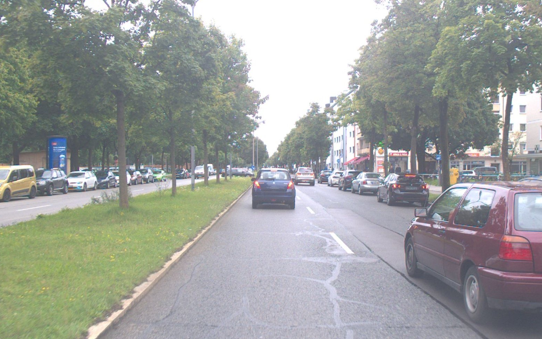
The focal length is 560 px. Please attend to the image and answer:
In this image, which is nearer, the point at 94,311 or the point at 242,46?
the point at 94,311

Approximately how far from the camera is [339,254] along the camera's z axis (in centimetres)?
999

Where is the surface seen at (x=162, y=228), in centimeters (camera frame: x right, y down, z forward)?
(-223, 116, 1156)

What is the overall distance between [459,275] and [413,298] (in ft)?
2.46

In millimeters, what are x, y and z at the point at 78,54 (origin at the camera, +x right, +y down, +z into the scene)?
(-4689, -2678, 13759)

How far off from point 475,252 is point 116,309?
367 cm

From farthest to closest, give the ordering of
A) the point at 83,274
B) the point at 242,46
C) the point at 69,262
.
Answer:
the point at 242,46
the point at 69,262
the point at 83,274

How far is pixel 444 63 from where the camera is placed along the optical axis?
1993cm

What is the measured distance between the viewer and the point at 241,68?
34238 mm

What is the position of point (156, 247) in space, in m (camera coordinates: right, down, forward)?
(-1.82, 1.18, 8.94)

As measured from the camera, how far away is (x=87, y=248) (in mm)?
9066

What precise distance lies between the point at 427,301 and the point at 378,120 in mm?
37776

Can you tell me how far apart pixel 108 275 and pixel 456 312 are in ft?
13.4

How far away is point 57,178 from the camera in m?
35.9

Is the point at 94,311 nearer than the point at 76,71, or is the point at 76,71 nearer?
the point at 94,311

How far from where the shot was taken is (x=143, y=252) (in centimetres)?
862

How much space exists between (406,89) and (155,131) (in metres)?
11.1

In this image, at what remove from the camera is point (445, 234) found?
21.9 feet

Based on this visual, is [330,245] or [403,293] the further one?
[330,245]

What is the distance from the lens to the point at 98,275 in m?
6.83

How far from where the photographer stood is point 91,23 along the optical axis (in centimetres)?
1185

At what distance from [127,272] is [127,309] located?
1.19 meters

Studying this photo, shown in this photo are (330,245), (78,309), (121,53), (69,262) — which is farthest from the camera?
(121,53)
